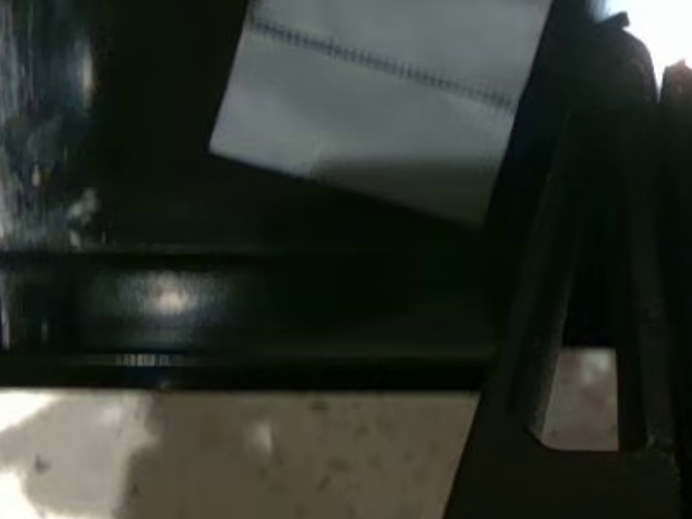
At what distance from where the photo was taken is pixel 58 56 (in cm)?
16.7

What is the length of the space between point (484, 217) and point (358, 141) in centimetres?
2.1

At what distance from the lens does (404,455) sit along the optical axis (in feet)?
0.61

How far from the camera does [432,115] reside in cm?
15.6

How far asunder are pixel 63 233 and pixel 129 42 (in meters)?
0.03

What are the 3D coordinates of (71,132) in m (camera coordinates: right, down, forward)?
(-0.038, -0.018, 0.169)

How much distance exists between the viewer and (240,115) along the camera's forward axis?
0.532 feet

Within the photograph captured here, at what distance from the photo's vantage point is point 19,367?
0.14 m

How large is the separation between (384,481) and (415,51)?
73mm

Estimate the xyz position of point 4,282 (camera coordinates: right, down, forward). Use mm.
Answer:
(-45, 3, 166)

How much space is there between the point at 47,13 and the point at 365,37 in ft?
0.15

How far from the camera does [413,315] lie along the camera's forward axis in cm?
15.2

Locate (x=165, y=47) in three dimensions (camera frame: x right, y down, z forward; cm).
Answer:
(-2.5, -3.0, 16.4)

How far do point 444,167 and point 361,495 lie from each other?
0.06m

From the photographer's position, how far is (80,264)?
0.17 m

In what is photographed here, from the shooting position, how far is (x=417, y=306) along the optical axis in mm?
154

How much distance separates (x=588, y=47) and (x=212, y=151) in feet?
0.18

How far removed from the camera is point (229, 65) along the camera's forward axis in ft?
0.53
